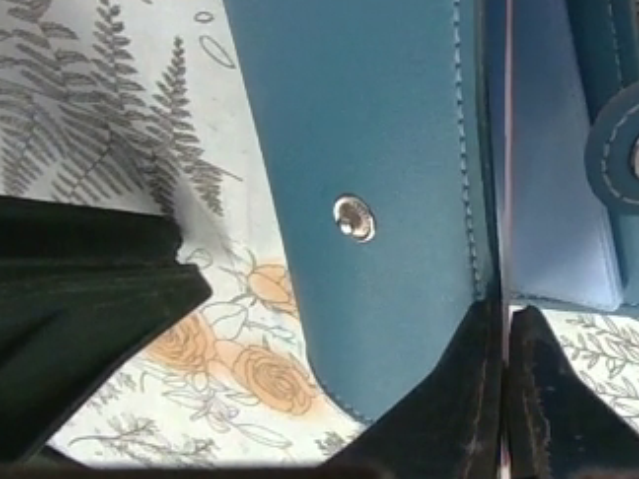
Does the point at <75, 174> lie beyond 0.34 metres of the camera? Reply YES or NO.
NO
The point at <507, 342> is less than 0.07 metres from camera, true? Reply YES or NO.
NO
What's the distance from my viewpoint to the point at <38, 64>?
roughly 0.238 metres
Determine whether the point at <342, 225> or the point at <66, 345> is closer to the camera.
the point at <342, 225>
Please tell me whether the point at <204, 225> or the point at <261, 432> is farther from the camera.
the point at <261, 432>
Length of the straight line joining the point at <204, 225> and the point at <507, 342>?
roughly 0.133 metres
